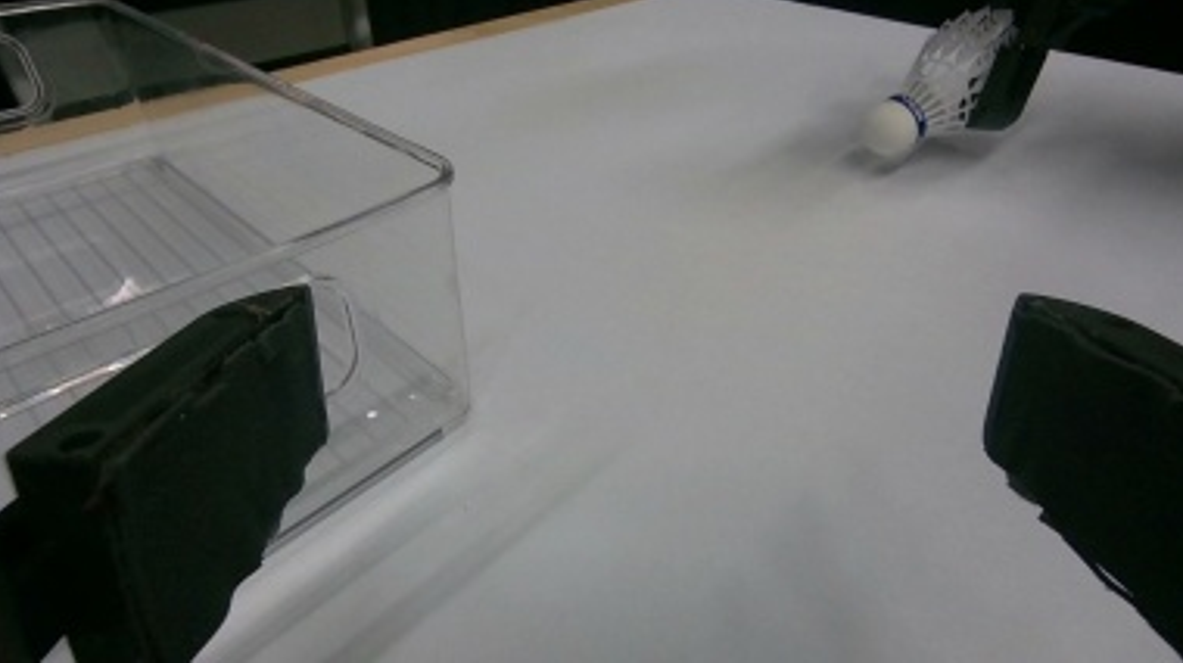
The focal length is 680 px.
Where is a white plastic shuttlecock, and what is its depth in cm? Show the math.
Position in the image: (932, 104)
Edge pixels: (887, 156), (1003, 9)
Apparent span = √((1003 − 887)² + (156 − 9)²) = 187 px
Actual span ≈ 8.9 cm
Depth = focal length × actual span / apparent span = 680 × 8.9 / 187 = 32.4 cm
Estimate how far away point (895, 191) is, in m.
0.33
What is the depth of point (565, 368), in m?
0.22
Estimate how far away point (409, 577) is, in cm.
15.9
